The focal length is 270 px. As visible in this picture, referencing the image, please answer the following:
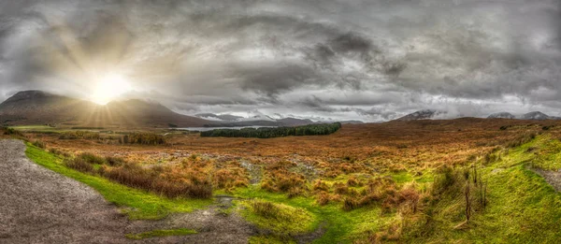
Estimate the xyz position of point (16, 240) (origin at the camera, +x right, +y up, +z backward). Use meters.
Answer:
(-7.60, -3.42, -7.89)

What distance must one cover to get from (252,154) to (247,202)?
1583 inches

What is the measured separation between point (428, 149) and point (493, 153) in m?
32.5

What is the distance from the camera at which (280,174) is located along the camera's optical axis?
28.1m

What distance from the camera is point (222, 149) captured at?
73.2 metres

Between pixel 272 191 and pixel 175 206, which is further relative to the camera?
pixel 272 191

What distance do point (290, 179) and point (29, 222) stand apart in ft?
57.9

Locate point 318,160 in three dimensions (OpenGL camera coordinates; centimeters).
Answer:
(593, -600, -4294)

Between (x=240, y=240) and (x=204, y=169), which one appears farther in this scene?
(x=204, y=169)

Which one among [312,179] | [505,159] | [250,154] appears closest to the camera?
[505,159]

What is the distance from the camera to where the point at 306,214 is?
14945 mm

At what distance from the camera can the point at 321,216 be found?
49.6 feet

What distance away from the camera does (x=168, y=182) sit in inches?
679

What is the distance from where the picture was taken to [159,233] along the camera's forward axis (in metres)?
9.95

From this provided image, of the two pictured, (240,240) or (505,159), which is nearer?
(240,240)

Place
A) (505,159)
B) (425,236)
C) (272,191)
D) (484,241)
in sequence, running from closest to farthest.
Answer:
(484,241)
(425,236)
(505,159)
(272,191)

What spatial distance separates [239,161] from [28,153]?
26.4 meters

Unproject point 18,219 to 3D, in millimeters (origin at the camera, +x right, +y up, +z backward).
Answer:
(-8753, -3246, -9156)

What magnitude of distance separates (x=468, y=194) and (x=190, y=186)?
13740 millimetres

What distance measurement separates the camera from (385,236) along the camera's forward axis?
1029cm

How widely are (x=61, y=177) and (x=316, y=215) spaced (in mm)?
13366

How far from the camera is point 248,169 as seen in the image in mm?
32719

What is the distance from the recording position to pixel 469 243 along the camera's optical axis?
25.4 ft
